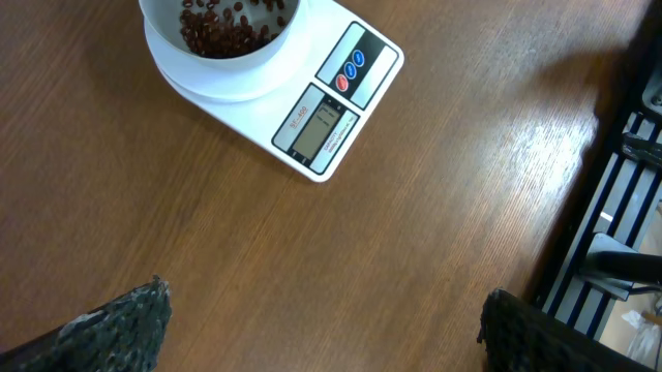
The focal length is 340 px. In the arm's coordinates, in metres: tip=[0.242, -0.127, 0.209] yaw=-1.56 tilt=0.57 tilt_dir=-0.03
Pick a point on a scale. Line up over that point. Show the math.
Scale: pixel (297, 102)
Going straight down, the gripper lands at: (323, 250)
Gap right in the picture ~ -0.026 m
Gap up in the picture ~ 0.133 m
Picture right, in the arm's axes = (cos(yaw), sin(yaw)) = (cos(-1.56), sin(-1.56)) = (0.011, -1.000)
Picture up, in the arm's axes = (-sin(yaw), cos(yaw)) = (1.000, 0.011)
Move = gap right * picture right + gap up * picture up = -0.026 * (0.011, -1.000) + 0.133 * (1.000, 0.011) = (0.133, 0.027) m
New position = tip + move = (0.242, -0.127) + (0.133, 0.027) = (0.375, -0.100) m
Distance to move = sqrt(0.133**2 + 0.027**2) = 0.136 m
Already lined up (within 0.02 m)? 0.136 >= 0.02, so no
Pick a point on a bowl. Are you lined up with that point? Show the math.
Bowl: pixel (163, 16)
Going straight down, the gripper lands at: (323, 250)
Gap right in the picture ~ -0.128 m
Gap up in the picture ~ 0.185 m
Picture right, in the arm's axes = (cos(yaw), sin(yaw)) = (cos(-1.56), sin(-1.56)) = (0.011, -1.000)
Picture up, in the arm's axes = (-sin(yaw), cos(yaw)) = (1.000, 0.011)
Move = gap right * picture right + gap up * picture up = -0.128 * (0.011, -1.000) + 0.185 * (1.000, 0.011) = (0.184, 0.130) m
New position = tip + move = (0.242, -0.127) + (0.184, 0.130) = (0.426, 0.003) m
Distance to move = sqrt(0.184**2 + 0.130**2) = 0.225 m
Lined up (within 0.02 m)? 0.225 >= 0.02, so no
